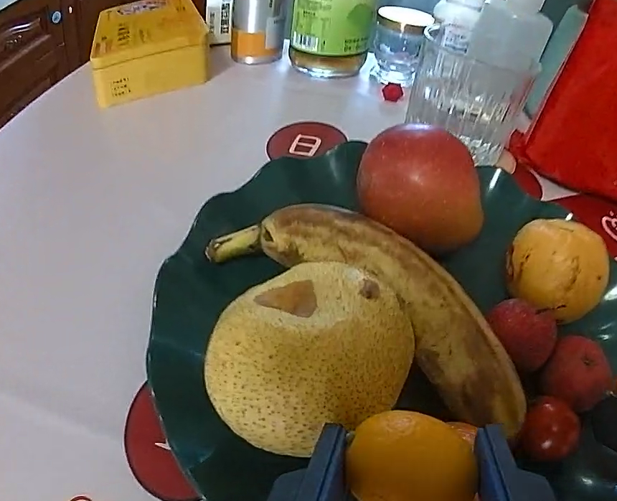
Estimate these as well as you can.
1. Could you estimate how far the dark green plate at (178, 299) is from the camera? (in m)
0.183 m.
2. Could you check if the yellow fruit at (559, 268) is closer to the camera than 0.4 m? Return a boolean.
True
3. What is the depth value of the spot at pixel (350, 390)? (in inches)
4.9 in.
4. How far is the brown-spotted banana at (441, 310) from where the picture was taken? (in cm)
16.2 cm.
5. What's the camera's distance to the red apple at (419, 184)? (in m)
0.190 m.
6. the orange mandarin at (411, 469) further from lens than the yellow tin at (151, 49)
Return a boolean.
False
